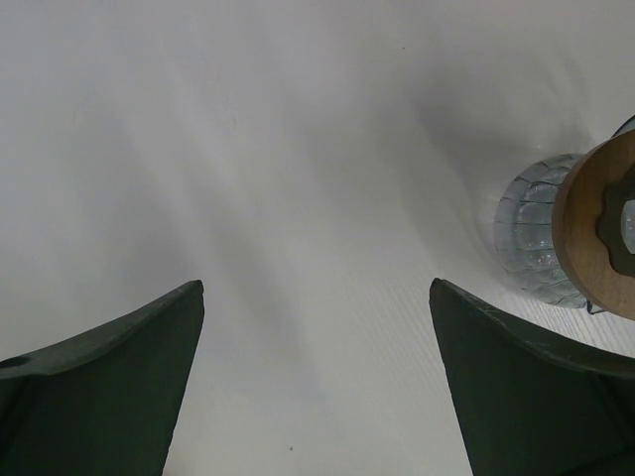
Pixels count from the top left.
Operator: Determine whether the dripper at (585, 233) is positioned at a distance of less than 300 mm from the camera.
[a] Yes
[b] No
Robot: a
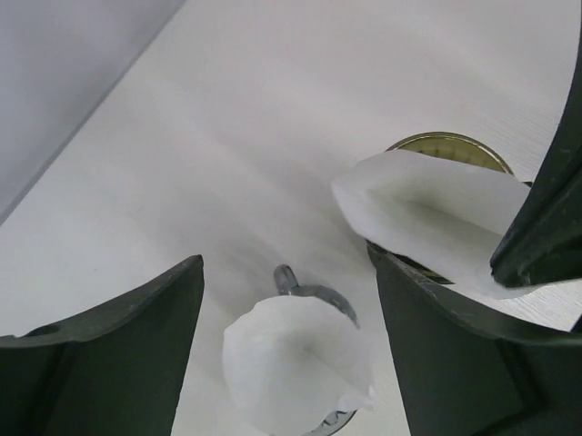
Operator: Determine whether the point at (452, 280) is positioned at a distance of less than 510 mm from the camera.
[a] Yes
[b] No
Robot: a
